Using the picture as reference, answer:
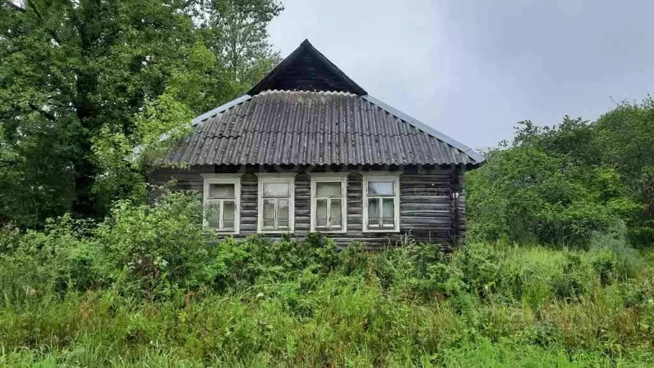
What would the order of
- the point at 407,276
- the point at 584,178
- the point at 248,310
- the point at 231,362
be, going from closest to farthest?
the point at 231,362
the point at 248,310
the point at 407,276
the point at 584,178

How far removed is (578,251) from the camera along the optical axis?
10.5 meters

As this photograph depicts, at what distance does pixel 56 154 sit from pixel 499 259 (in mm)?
15506

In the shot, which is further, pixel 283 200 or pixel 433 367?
pixel 283 200

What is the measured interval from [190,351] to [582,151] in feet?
64.0

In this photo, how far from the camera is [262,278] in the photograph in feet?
18.8

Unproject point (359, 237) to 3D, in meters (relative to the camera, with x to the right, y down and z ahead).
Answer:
(0.89, 1.47, 8.91)

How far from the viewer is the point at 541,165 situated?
14.4 metres

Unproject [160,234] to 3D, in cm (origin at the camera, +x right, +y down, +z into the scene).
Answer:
(-275, 83, 536)

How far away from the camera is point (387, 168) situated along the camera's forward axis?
349 inches

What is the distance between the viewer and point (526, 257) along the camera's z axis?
8.35 metres

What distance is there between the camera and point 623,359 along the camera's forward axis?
369 cm

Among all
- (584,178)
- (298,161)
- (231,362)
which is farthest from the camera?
(584,178)

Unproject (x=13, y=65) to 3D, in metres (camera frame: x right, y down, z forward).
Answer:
(-11.26, -4.26, 11.62)

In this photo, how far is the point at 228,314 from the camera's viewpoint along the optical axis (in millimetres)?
4324

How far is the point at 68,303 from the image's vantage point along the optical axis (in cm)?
433

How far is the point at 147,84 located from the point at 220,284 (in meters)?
10.9

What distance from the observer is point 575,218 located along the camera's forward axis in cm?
1293

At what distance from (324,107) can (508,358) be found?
871 centimetres

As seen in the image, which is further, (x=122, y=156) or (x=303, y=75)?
(x=303, y=75)

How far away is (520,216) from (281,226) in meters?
11.1

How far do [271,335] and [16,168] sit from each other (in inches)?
567
